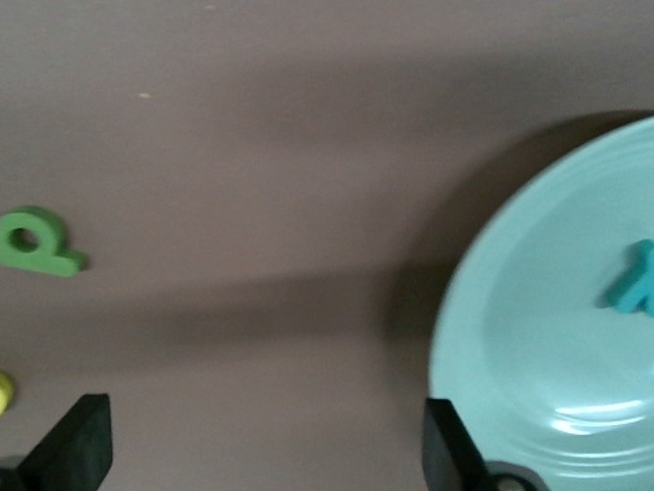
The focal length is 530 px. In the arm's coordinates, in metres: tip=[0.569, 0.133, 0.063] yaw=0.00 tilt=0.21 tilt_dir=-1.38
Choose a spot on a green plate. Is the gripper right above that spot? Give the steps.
Green plate: pixel (606, 399)
Spot straight below the gripper: (273, 304)
Gap right in the image ≈ 0.158 m
Gap up in the image ≈ -0.055 m
Image right, in the arm's axes = (cos(yaw), sin(yaw)) = (cos(0.00), sin(0.00)) = (1.000, 0.000)
Image up, in the arm's axes = (-sin(yaw), cos(yaw)) = (0.000, 1.000)
Move = gap right × image right + gap up × image up = 0.158 × (1.000, 0.000) + (-0.055) × (0.000, 1.000) = (0.158, -0.055) m
Target = tip + move = (0.569, 0.133) + (0.158, -0.055) = (0.727, 0.078) m
Distance to move = √(0.158² + (-0.055)²) = 0.167 m
Lined up (within 0.02 m)? 0.167 ≥ 0.02, so no
